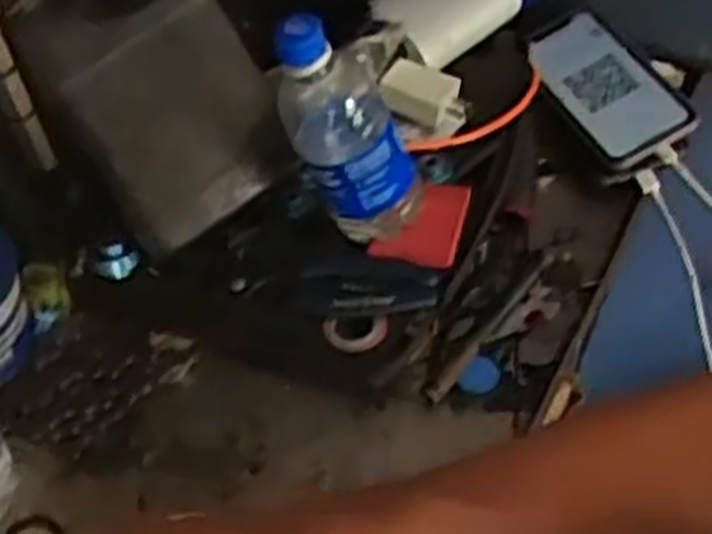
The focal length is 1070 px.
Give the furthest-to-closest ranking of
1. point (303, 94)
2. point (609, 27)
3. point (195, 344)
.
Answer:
1. point (609, 27)
2. point (195, 344)
3. point (303, 94)

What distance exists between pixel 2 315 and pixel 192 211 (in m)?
0.141

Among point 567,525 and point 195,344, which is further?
point 195,344

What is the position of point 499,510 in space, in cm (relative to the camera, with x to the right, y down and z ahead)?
(5.5, 9.4, 42.1)

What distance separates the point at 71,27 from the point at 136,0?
10.3 centimetres

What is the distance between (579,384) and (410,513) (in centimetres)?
72.1

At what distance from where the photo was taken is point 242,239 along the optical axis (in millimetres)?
748

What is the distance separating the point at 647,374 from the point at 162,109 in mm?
629

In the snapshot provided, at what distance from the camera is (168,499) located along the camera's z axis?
26.27 inches

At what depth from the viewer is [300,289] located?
27.46 inches

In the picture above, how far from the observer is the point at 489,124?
0.778 meters

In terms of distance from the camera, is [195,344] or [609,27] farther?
[609,27]

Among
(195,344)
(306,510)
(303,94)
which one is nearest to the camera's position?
(306,510)

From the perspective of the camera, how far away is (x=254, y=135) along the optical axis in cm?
73.7

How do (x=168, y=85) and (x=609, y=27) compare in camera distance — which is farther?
(x=609, y=27)

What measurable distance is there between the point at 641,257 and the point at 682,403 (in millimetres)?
521

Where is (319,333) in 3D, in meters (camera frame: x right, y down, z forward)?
(-0.024, 0.043, 0.687)

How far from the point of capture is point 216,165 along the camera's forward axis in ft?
2.309

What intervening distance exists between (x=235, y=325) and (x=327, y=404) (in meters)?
0.081

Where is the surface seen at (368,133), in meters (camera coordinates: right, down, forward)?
(0.007, -0.083, 0.668)

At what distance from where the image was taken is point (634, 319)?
3.398 ft

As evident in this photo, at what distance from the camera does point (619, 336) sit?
105.3 centimetres

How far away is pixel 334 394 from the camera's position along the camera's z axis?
0.712 m
